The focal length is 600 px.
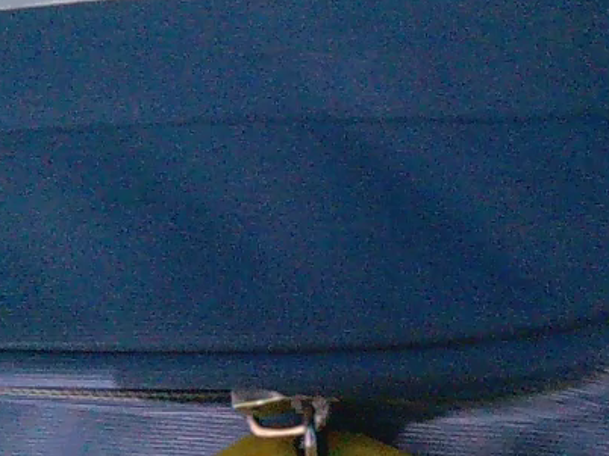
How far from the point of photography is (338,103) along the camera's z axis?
95 millimetres

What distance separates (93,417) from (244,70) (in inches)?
2.62

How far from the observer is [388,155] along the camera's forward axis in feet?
0.299

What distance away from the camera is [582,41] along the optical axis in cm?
9.4

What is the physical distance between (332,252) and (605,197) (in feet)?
0.138

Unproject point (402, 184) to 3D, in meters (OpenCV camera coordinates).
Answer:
(0.015, -0.007, 0.090)

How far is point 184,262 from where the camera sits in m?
0.092

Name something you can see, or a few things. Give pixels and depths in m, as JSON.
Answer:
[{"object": "student bag", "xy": [308, 223], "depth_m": 0.091}]

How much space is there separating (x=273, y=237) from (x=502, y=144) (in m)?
0.038

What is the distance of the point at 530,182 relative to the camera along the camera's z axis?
0.293 ft

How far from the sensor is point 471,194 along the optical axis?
0.089m

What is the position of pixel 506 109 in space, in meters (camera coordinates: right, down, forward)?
(0.031, -0.018, 0.092)

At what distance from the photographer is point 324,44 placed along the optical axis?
0.098 meters

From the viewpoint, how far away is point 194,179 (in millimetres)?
95

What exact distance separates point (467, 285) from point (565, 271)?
0.015 m
